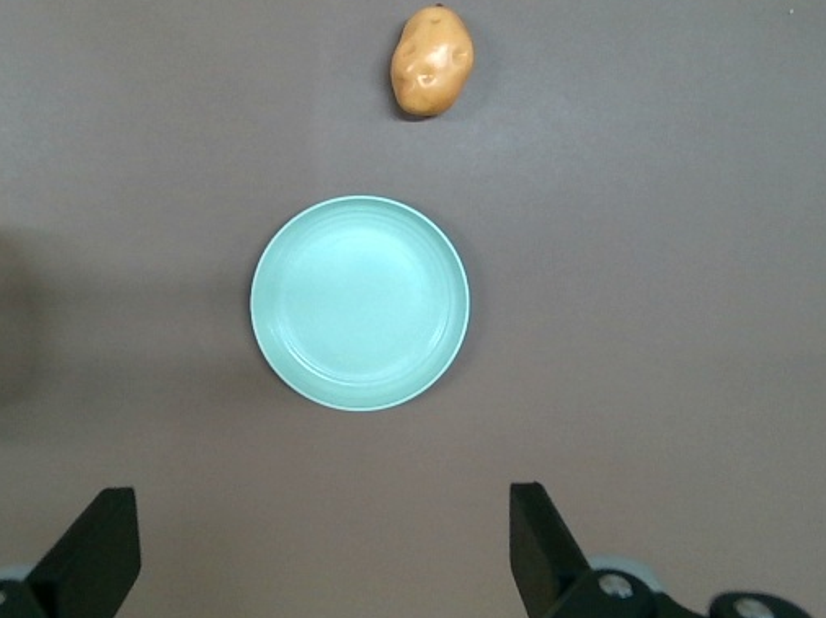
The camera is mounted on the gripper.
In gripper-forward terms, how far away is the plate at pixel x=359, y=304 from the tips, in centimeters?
It's 43.0 centimeters.
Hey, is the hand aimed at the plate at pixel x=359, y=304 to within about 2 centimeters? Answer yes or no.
No
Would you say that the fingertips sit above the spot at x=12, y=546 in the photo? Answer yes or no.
Yes.
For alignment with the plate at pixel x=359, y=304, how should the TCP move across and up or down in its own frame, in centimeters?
The gripper should go 0.2 centimeters to the left and 4.0 centimeters down.
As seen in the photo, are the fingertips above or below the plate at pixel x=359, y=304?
In the photo, the fingertips are below the plate at pixel x=359, y=304.
